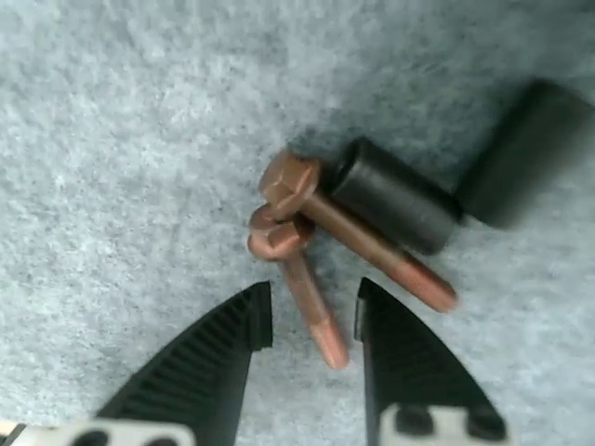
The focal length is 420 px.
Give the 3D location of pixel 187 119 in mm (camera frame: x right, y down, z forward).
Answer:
(-29, -28, 121)

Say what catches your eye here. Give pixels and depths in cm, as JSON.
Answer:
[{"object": "shorter-looking bolt", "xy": [299, 280], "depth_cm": 13.2}]

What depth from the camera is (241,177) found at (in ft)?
0.423

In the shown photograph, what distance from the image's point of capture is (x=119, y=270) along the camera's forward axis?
154 millimetres

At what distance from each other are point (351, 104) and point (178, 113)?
0.049 metres

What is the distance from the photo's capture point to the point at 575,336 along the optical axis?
0.481 feet

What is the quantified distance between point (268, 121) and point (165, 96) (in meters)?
0.029

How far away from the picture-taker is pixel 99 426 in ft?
0.238

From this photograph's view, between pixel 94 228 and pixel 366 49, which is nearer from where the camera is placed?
pixel 366 49

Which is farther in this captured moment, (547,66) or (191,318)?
(191,318)

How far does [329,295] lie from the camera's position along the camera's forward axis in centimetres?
15.1

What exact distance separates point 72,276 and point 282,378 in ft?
0.307

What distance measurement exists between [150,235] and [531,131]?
0.116 meters

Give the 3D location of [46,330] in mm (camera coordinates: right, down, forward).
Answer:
(-100, 46, 175)

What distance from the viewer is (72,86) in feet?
0.392

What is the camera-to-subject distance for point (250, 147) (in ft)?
0.404

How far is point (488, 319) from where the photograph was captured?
14.8 centimetres
